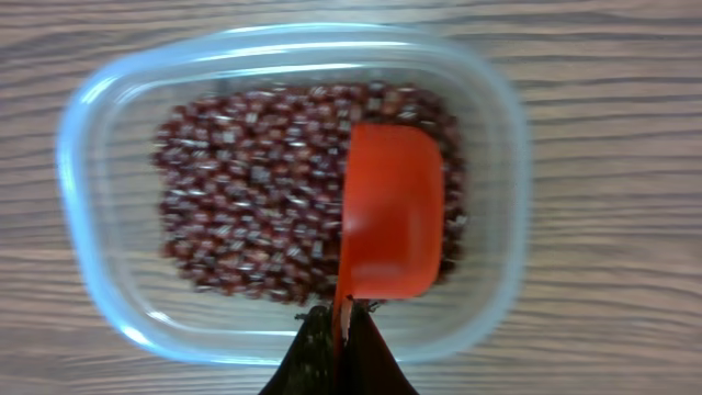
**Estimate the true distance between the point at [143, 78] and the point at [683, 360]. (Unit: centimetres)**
33.8 cm

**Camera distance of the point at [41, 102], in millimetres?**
190 mm

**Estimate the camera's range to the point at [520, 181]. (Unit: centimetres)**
18.6 cm

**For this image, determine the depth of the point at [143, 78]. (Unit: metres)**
0.184 m

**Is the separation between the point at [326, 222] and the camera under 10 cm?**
No

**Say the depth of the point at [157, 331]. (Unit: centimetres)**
21.9 cm

